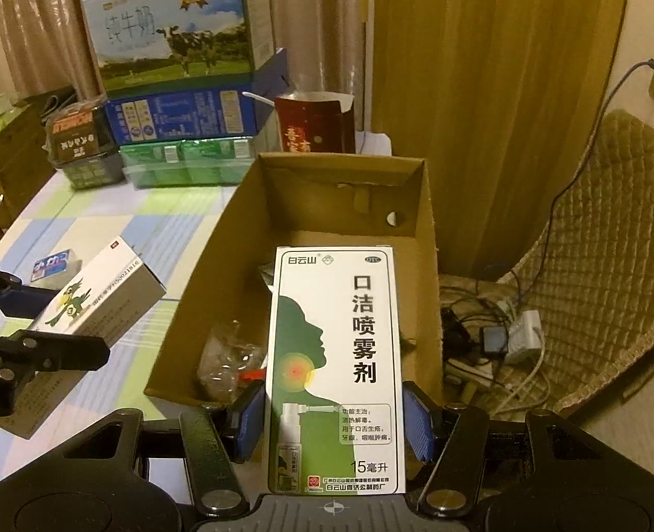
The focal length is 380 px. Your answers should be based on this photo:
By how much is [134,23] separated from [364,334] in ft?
1.91

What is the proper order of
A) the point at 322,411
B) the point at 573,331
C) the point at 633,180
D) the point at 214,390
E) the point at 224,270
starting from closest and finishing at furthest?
the point at 322,411 → the point at 214,390 → the point at 224,270 → the point at 633,180 → the point at 573,331

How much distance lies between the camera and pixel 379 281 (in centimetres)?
16.0

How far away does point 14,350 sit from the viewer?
119mm

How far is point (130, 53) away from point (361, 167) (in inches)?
16.16

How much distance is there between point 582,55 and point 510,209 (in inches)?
16.57

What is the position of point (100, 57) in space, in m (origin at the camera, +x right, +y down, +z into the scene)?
(-0.369, -0.352, 0.488)

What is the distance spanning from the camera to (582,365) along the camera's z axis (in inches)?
22.75

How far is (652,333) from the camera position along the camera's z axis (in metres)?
0.40

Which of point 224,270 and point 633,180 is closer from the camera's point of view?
point 224,270

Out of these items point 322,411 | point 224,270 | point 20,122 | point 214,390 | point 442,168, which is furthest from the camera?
point 20,122

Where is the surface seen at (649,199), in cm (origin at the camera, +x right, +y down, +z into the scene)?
(50.5, -12.0, 44.7)

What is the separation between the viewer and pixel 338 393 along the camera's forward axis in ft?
0.44

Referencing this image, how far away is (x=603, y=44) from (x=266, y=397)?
855mm

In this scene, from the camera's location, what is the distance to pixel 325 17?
4.188ft

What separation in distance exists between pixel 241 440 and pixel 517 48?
781 millimetres

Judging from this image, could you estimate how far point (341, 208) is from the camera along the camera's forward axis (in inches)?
20.45

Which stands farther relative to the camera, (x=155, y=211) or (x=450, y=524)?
(x=155, y=211)

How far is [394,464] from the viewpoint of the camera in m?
0.12

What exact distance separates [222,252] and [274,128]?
0.33 meters

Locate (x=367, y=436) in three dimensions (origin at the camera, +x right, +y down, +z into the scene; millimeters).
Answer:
(14, 60, 127)

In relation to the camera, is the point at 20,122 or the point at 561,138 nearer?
the point at 561,138

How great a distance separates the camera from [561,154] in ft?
2.40
